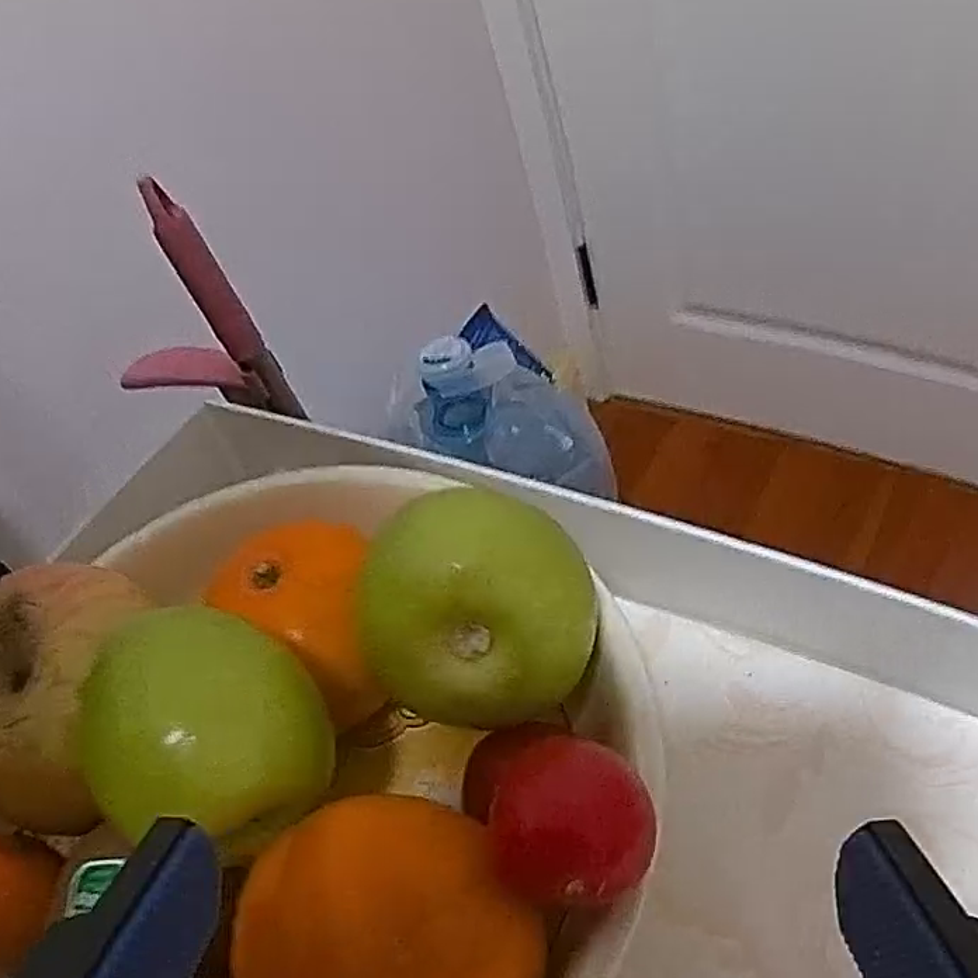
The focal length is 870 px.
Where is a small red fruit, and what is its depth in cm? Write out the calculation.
Position in the image: (569, 821)
Edges: (490, 792), (650, 861)
Apparent size = √((650 - 490)² + (861 - 792)²) = 174 px
Physical size ≈ 3.2 cm
Depth = focal length × physical size / apparent size = 870 × 3.2 / 174 = 16.0 cm
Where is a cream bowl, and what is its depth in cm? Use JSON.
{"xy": [633, 656], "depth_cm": 19.2}
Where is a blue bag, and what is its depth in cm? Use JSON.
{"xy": [506, 418], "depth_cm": 86.9}
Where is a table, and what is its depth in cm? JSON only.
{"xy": [942, 649], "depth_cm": 18.8}
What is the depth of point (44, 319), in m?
0.663
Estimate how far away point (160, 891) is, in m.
0.094
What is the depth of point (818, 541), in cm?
114.1
